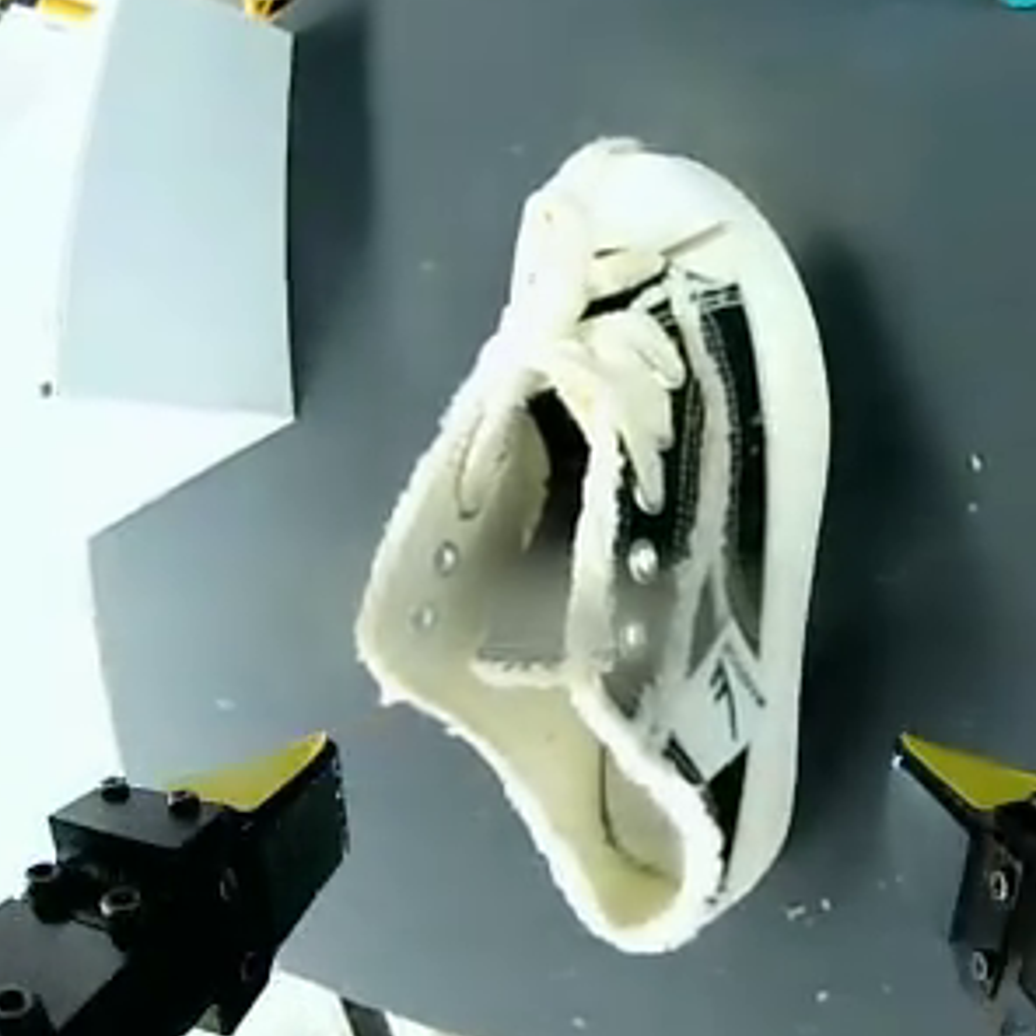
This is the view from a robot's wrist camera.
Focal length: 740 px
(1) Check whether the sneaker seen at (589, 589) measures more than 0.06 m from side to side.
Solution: Yes.
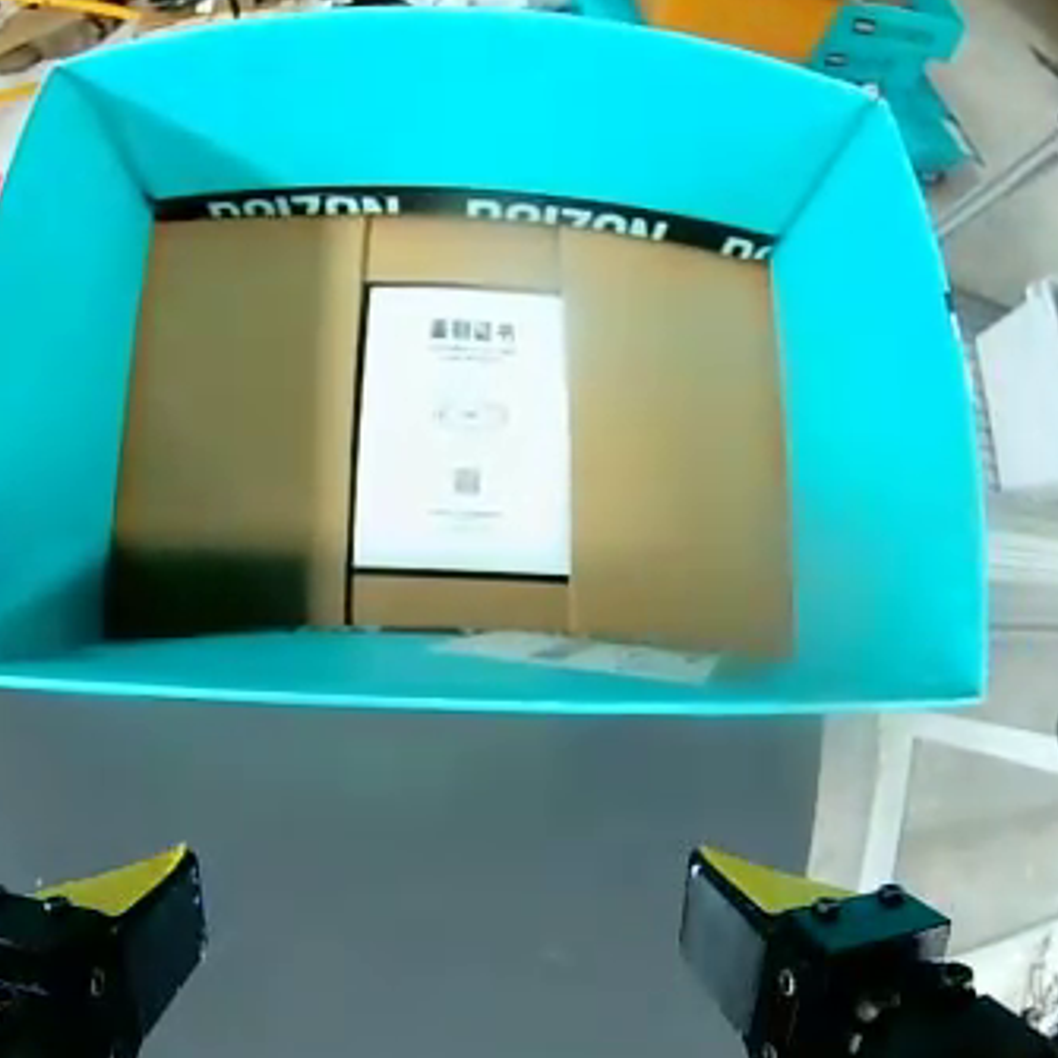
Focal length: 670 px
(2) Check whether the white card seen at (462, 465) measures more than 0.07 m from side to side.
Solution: Yes.
